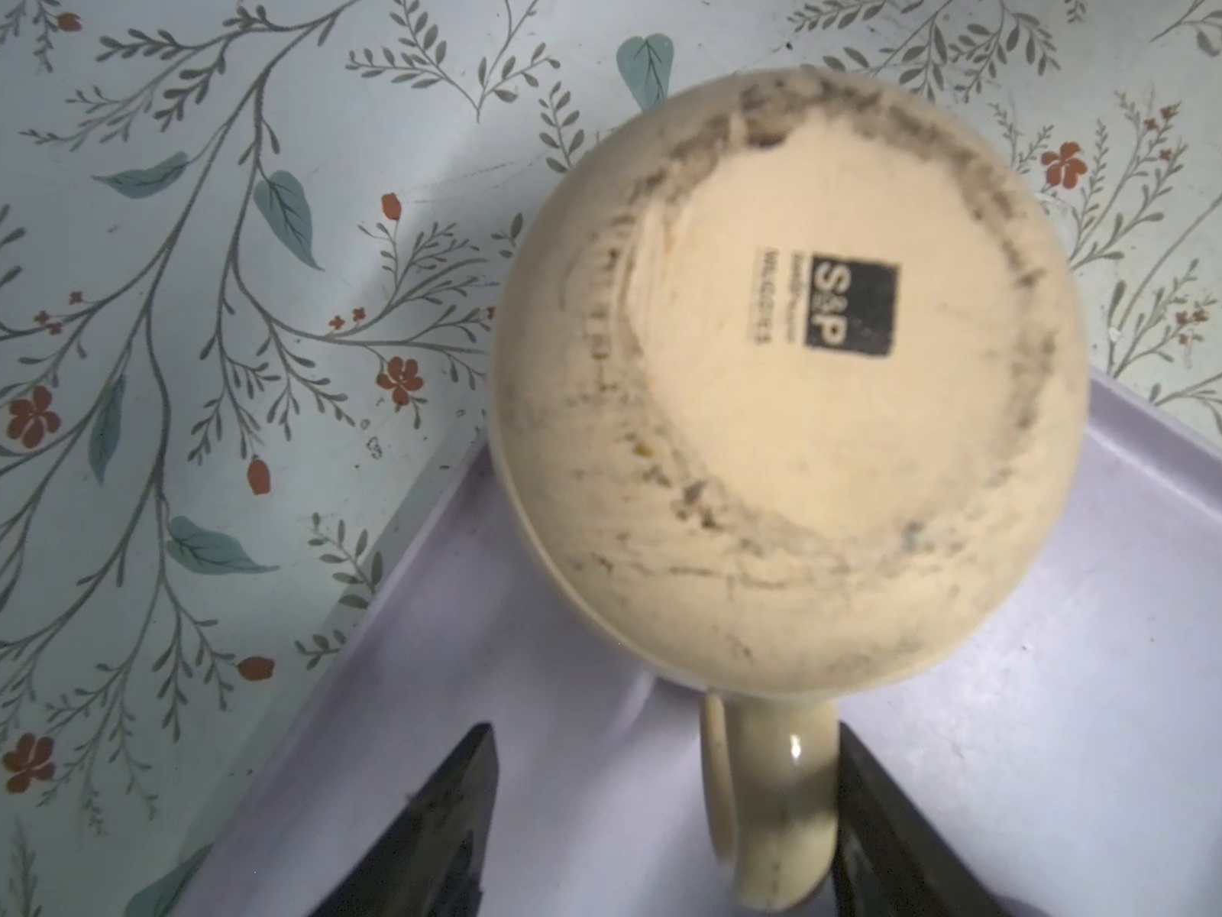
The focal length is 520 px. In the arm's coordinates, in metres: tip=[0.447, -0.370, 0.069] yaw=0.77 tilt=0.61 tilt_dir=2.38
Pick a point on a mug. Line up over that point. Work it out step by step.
Mug: at (790, 351)
Going straight down, the gripper lands at: (656, 683)
Offset right in the image ≈ 0.018 m
Offset up in the image ≈ 0.057 m
Image right, in the arm's axes = (cos(yaw), sin(yaw)) = (cos(0.77), sin(0.77)) = (0.718, 0.696)
Image up, in the arm's axes = (-sin(yaw), cos(yaw)) = (-0.696, 0.718)
Move = offset right × image right + offset up × image up = 0.018 × (0.718, 0.696) + 0.057 × (-0.696, 0.718) = (-0.027, 0.053) m
Target = tip + move = (0.447, -0.370) + (-0.027, 0.053) = (0.420, -0.317) m
Length of the move = √((-0.027)² + 0.053²) = 0.059 m
Lined up already (within 0.02 m)? 0.059 ≥ 0.02, so no
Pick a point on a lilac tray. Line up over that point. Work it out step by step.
Lilac tray: at (1141, 753)
Going straight down, the gripper lands at: (656, 683)
Offset right in the image ≈ 0.134 m
Offset up in the image ≈ -0.018 m
Image right, in the arm's axes = (cos(yaw), sin(yaw)) = (cos(0.77), sin(0.77)) = (0.718, 0.696)
Image up, in the arm's axes = (-sin(yaw), cos(yaw)) = (-0.696, 0.718)
Move = offset right × image right + offset up × image up = 0.134 × (0.718, 0.696) + (-0.018) × (-0.696, 0.718) = (0.109, 0.080) m
Target = tip + move = (0.447, -0.370) + (0.109, 0.080) = (0.556, -0.290) m
Length of the move = √(0.109² + 0.080²) = 0.135 m
Lined up already (within 0.02 m)? 0.135 ≥ 0.02, so no
